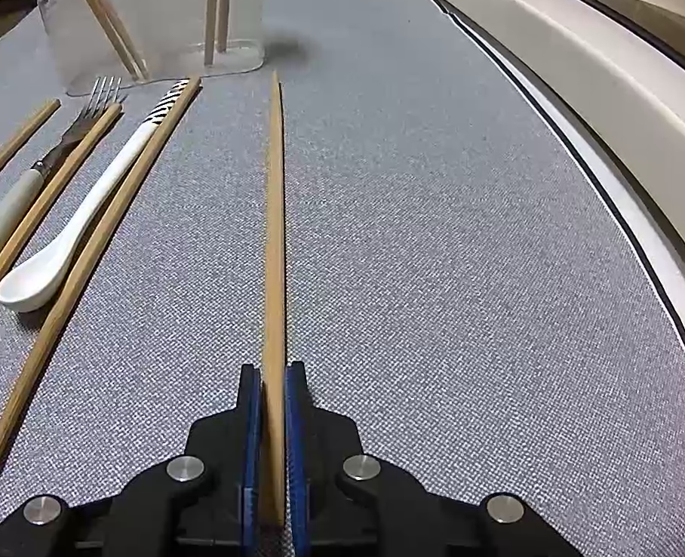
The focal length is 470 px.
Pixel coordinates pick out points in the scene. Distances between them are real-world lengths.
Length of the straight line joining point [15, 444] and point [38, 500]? 7 cm.
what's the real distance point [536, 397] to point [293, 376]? 8 cm.
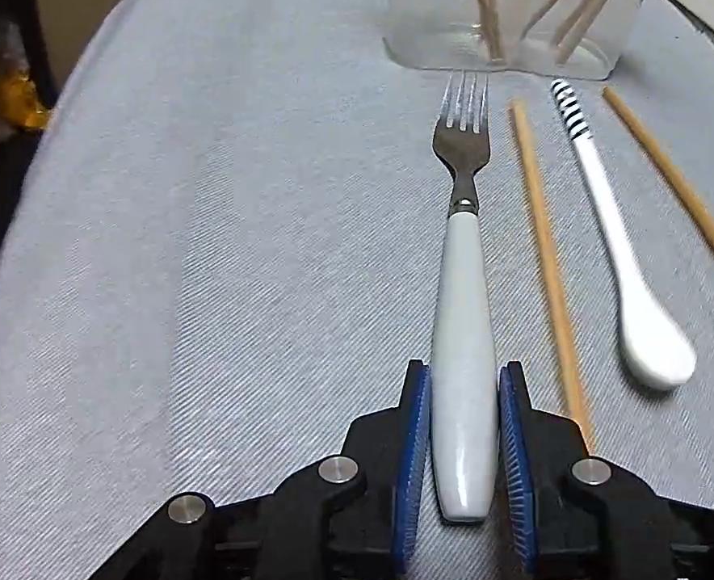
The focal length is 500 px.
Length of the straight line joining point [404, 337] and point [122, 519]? 10 cm.
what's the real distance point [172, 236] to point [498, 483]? 13 cm.
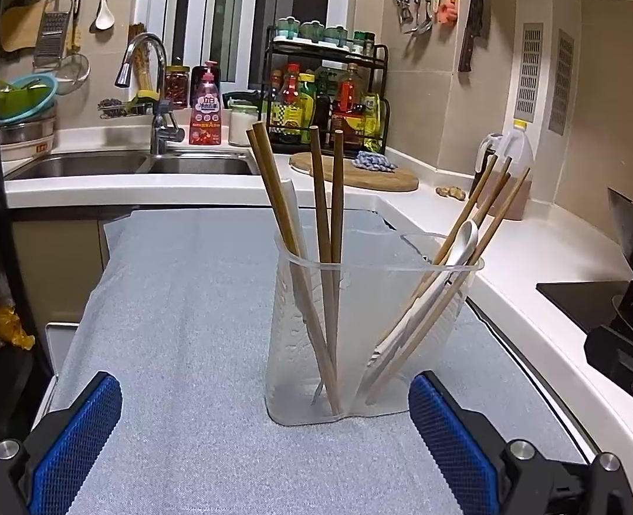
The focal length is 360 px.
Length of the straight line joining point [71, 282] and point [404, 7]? 125 cm.
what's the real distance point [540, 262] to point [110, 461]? 70 cm.
